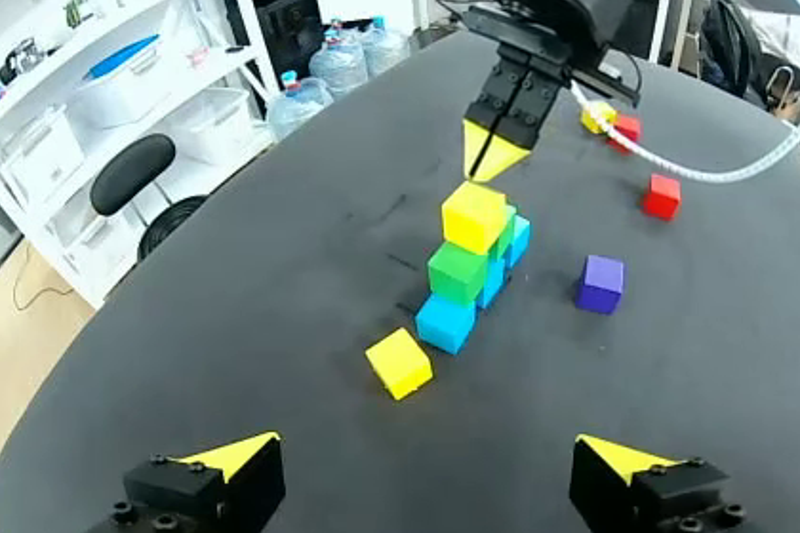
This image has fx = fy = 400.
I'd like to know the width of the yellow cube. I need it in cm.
Just about 3.2 cm.
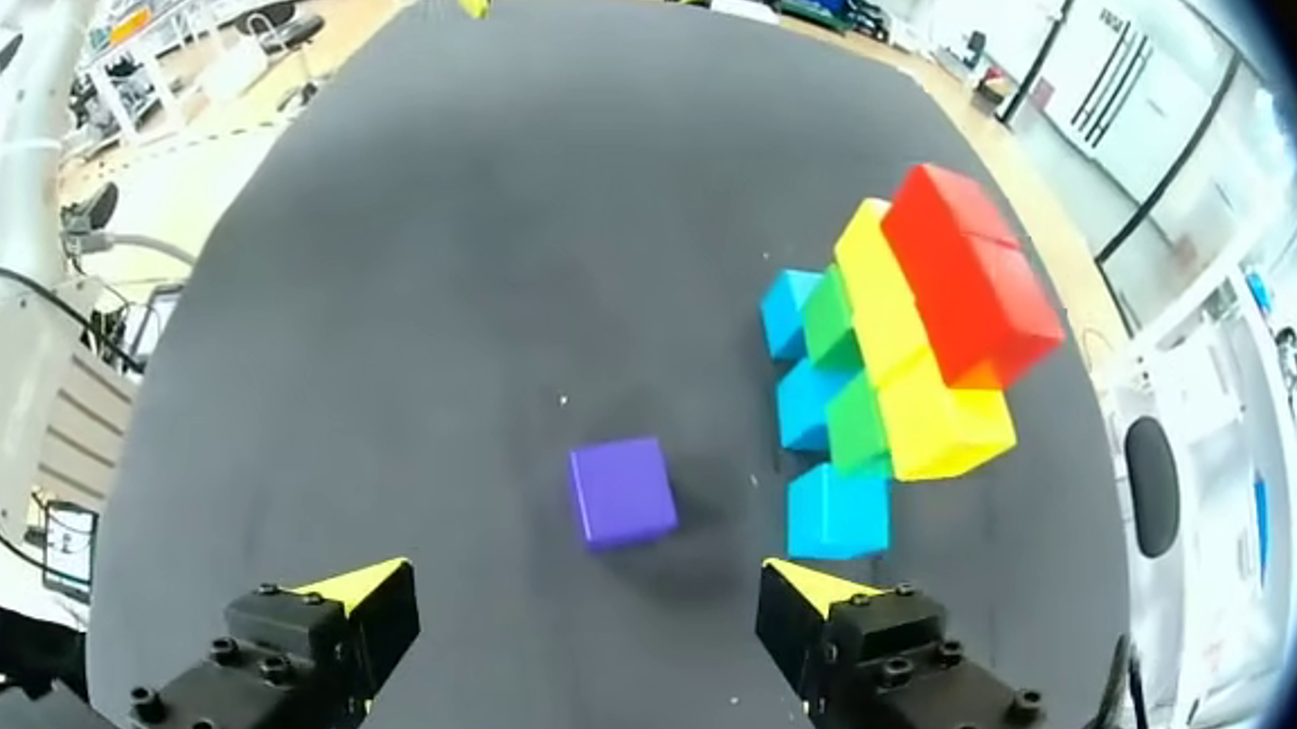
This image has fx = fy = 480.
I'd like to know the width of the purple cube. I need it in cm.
Just about 3.0 cm.
